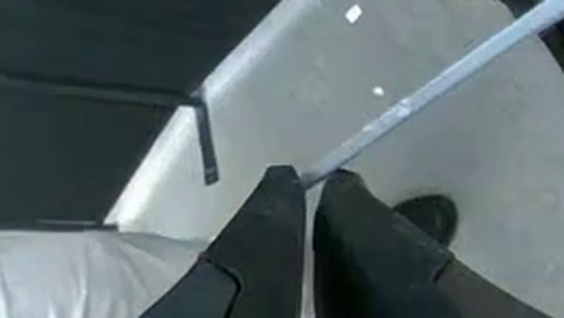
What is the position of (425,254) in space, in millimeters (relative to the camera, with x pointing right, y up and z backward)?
(15, -10, -77)

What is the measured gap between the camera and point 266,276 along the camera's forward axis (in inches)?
2.80

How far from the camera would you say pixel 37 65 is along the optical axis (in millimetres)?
1264

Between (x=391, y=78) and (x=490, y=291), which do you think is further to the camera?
(x=391, y=78)

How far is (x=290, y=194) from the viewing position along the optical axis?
0.09 meters

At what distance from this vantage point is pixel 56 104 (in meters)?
1.37

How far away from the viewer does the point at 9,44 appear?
119.0 cm

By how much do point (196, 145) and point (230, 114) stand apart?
0.14 metres

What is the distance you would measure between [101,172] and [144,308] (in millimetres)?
896

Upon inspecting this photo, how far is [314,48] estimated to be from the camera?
133.2cm

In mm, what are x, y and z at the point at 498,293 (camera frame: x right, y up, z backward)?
(21, -13, -69)

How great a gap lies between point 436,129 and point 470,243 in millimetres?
183

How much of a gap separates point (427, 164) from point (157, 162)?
0.78 m

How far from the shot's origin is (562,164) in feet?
3.18

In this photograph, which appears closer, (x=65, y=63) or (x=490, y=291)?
(x=490, y=291)

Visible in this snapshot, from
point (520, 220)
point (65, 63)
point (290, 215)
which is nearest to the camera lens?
point (290, 215)

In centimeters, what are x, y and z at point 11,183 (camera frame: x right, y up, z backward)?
(-60.9, -5.5, -154.2)

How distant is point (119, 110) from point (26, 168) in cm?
25.1

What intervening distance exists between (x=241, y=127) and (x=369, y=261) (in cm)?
141.7

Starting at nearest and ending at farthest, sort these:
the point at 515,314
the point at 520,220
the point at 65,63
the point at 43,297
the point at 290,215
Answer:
1. the point at 515,314
2. the point at 290,215
3. the point at 43,297
4. the point at 520,220
5. the point at 65,63

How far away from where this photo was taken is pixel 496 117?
1.04 metres

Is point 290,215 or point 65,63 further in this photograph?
point 65,63

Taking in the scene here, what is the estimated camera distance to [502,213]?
1.03 metres
